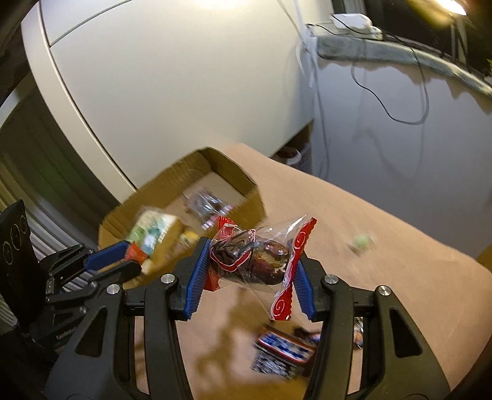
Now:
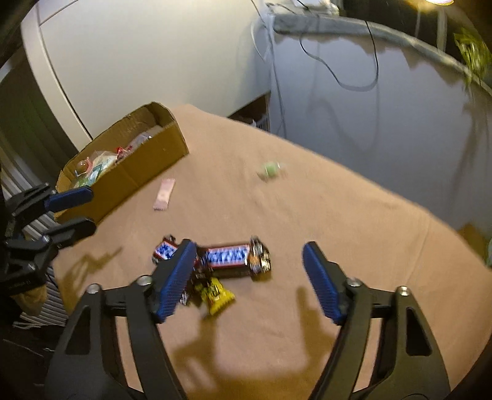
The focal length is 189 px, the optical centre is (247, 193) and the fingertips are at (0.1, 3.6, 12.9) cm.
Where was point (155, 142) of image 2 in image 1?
[237, 214]
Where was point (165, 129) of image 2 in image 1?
[248, 200]
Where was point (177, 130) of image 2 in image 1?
[259, 196]
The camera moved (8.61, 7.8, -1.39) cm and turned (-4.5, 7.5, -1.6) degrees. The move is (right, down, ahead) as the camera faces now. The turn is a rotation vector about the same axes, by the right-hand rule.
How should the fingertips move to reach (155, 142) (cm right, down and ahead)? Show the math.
In image 1: (237, 214)
Lens distortion: too large to triangulate
Depth by eye ≈ 23.6 cm
Right of the camera ≈ -12.9 cm
Down from the camera ≈ -7.3 cm
Offset = (right, down, depth) - fingertips = (-12.9, -7.3, 23.6) - (0.1, 3.6, 12.9) = (-13.0, -10.9, 10.7) cm
Would closing now pinch that exact spot? no
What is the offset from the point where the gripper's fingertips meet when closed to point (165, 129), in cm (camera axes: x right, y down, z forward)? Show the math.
In image 1: (248, 200)
Lens distortion: too large to triangulate
Depth by eye ≈ 23.6 cm
Right of the camera ≈ -11.5 cm
Down from the camera ≈ -9.0 cm
Offset = (right, down, depth) - fingertips = (-11.5, -9.0, 23.6) - (0.1, 3.6, 12.9) = (-11.6, -12.6, 10.7) cm
Would closing now pinch that exact spot? no
